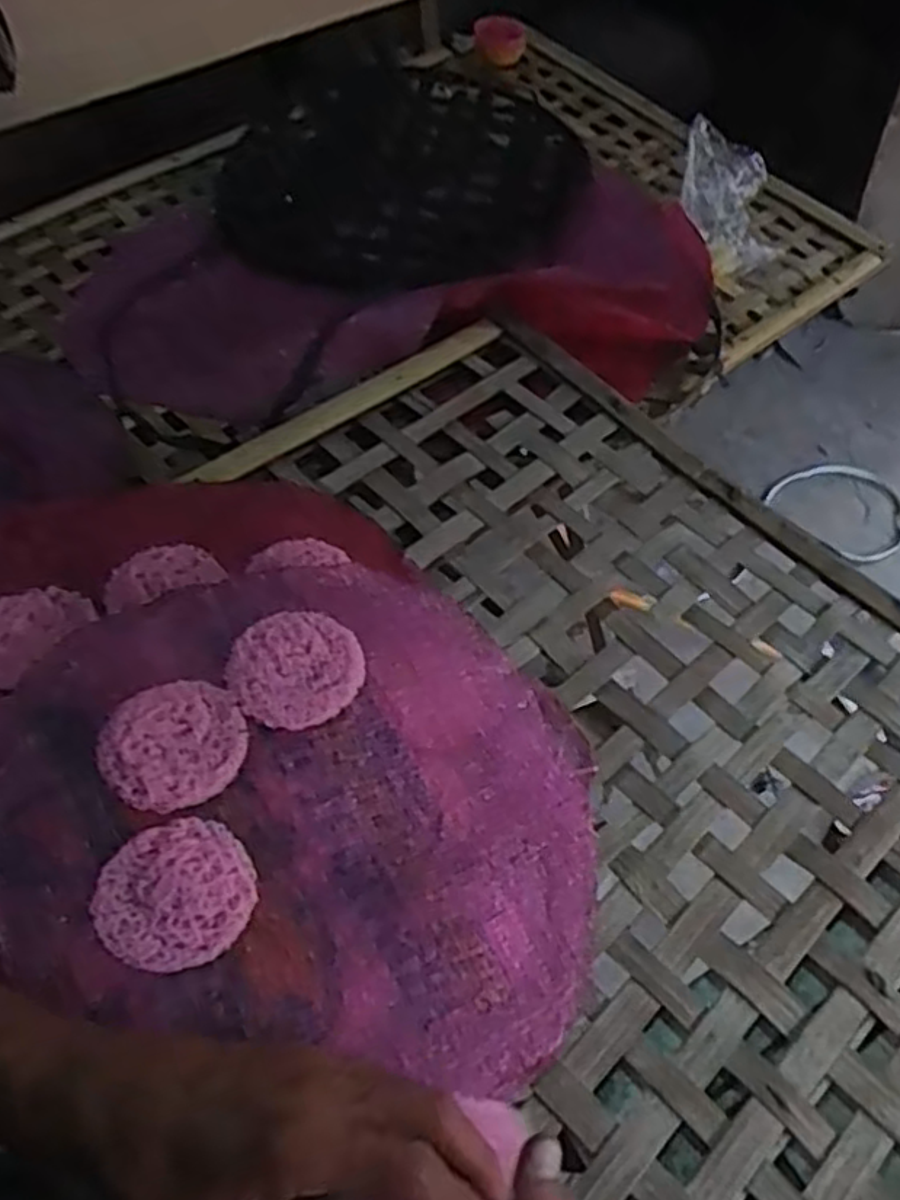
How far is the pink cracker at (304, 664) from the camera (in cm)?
54.3
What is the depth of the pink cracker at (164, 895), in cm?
47.9
